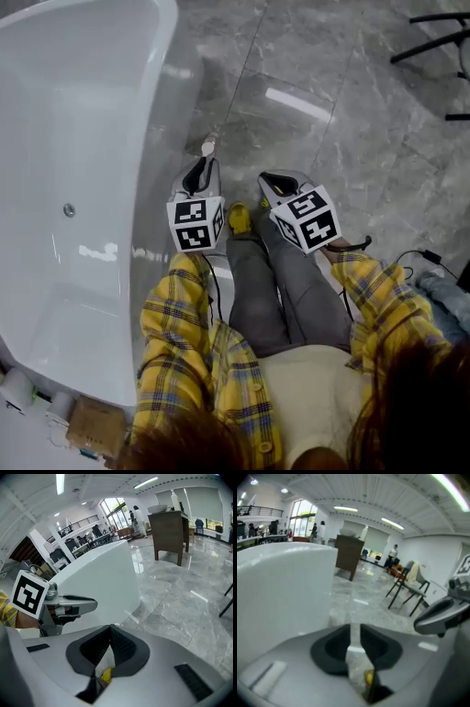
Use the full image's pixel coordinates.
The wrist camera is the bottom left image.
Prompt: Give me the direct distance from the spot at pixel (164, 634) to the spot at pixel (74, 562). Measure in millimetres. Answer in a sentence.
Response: The actual distance between the spot at pixel (164, 634) and the spot at pixel (74, 562) is close to 1150 millimetres.

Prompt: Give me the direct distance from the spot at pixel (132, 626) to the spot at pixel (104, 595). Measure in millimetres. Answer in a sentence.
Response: The actual distance between the spot at pixel (132, 626) and the spot at pixel (104, 595) is close to 389 millimetres.

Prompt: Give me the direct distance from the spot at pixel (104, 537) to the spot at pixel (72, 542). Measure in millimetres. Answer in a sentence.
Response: The actual distance between the spot at pixel (104, 537) and the spot at pixel (72, 542) is close to 1374 millimetres.

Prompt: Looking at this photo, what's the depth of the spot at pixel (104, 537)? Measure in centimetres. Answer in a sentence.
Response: The camera sees the spot at pixel (104, 537) at a depth of 256.5 centimetres.

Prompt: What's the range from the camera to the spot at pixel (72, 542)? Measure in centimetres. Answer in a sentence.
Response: Looking through the camera, the spot at pixel (72, 542) is about 212.1 centimetres away.

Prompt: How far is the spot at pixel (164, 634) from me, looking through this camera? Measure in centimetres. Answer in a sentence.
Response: The spot at pixel (164, 634) appears at a camera distance of 40.5 centimetres.

